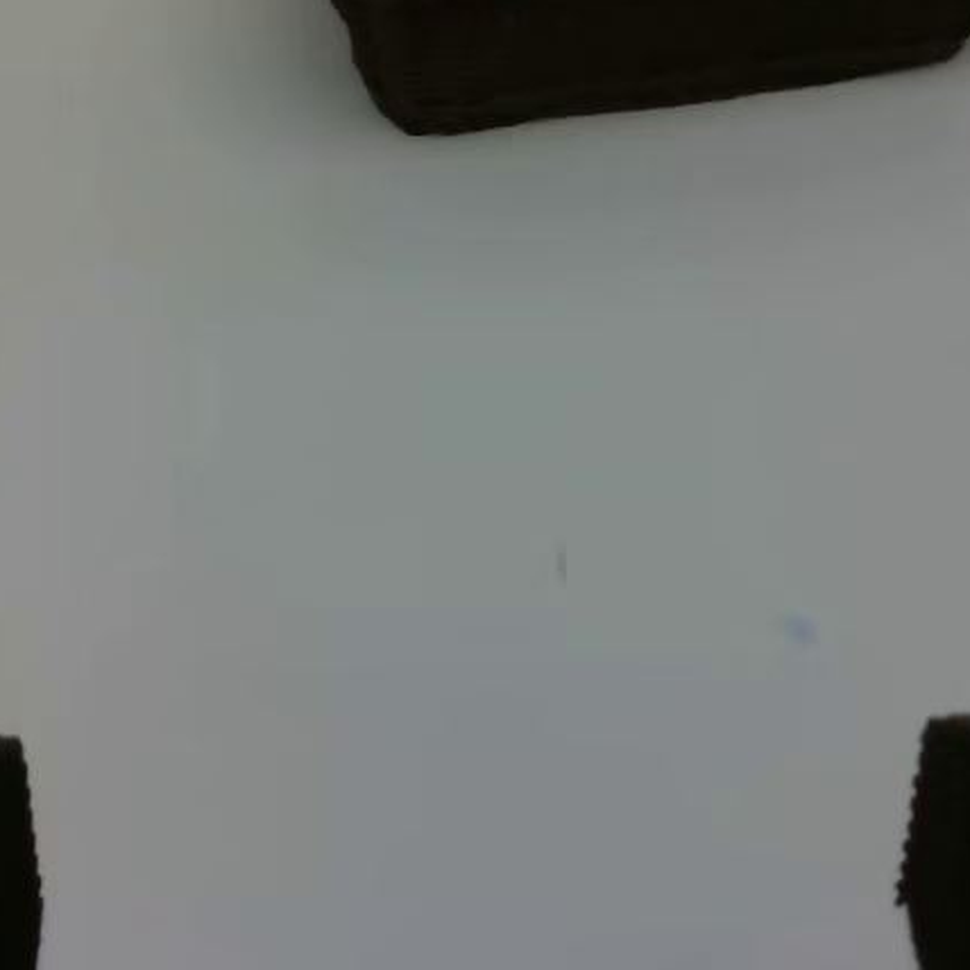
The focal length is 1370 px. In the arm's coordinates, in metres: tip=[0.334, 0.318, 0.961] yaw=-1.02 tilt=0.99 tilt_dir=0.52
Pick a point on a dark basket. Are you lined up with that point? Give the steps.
Dark basket: pixel (649, 19)
Where the gripper would land if lowered straight down: below the picture
Gap right in the picture ~ 0.085 m
Gap up in the picture ~ 0.354 m
Picture right, in the arm's axes = (cos(yaw), sin(yaw)) = (cos(-1.02), sin(-1.02)) = (0.523, -0.852)
Picture up, in the arm's axes = (-sin(yaw), cos(yaw)) = (0.852, 0.523)
Move = gap right * picture right + gap up * picture up = 0.085 * (0.523, -0.852) + 0.354 * (0.852, 0.523) = (0.346, 0.113) m
Target = tip + move = (0.334, 0.318) + (0.346, 0.113) = (0.680, 0.431) m
Distance to move = sqrt(0.346**2 + 0.113**2) = 0.364 m
Lined up (within 0.02 m)? 0.364 >= 0.02, so no
